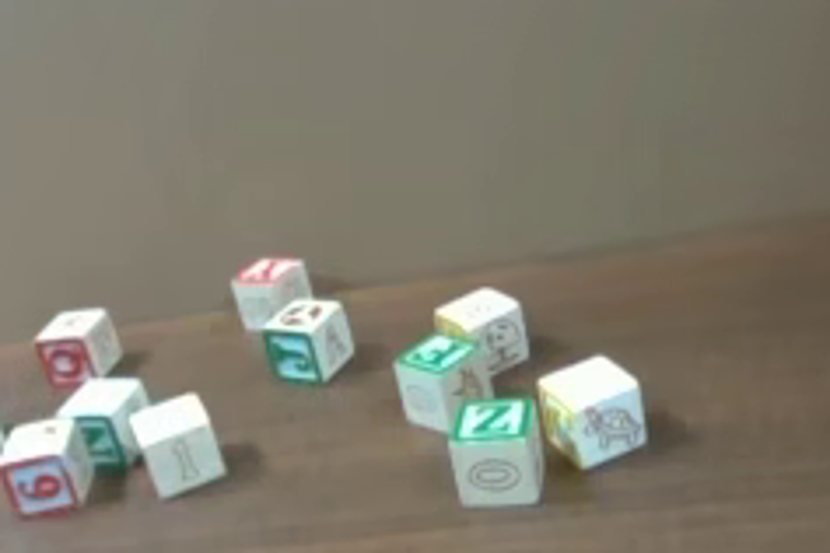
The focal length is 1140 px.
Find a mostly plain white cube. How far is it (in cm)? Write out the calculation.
Pixel: (176, 439)
Endpoints: (165, 404), (193, 487)
Size in pixels = √((193 - 165)² + (487 - 404)²) = 88 px
True size ≈ 3.7 cm
Distance from the camera = focal length · true size / size in pixels = 1140 · 3.7 / 88 = 47.9 cm
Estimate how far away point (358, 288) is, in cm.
64.9
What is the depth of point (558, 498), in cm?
43.1
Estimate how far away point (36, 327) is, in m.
0.671
